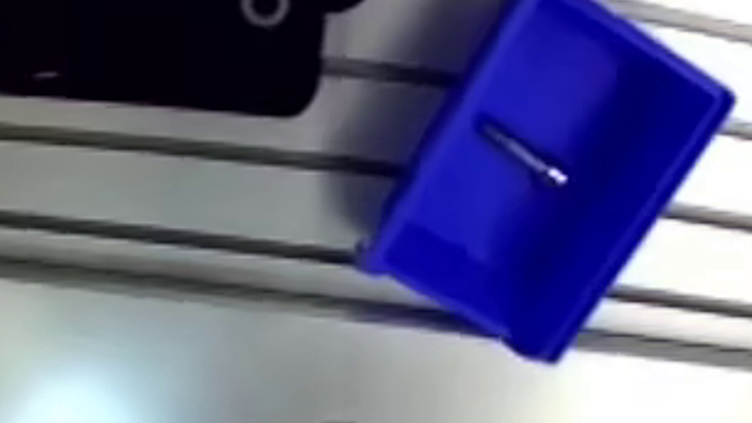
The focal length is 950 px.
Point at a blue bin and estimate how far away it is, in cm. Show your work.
Location: (583, 116)
Edge pixels: (443, 111), (640, 237)
Size in the image = sqrt((640 - 443)^2 + (237 - 111)^2) = 234 px
Real size: about 10.5 cm
Distance = focal length * real size / size in the image = 950 * 10.5 / 234 = 42.6 cm
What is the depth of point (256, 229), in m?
0.489
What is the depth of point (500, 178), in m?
0.475
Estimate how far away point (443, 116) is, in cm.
42.5
